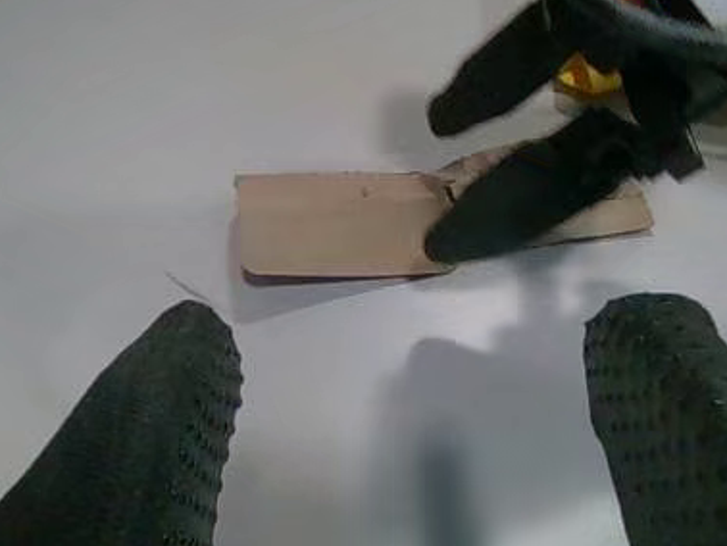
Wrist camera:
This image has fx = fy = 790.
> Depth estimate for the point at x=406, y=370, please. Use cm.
26
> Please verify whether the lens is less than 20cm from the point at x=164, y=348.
yes
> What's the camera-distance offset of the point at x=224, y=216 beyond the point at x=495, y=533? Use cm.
11
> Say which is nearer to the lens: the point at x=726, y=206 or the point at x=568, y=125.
point at x=568, y=125
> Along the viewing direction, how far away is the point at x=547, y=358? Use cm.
26
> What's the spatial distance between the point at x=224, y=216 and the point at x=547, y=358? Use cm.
15
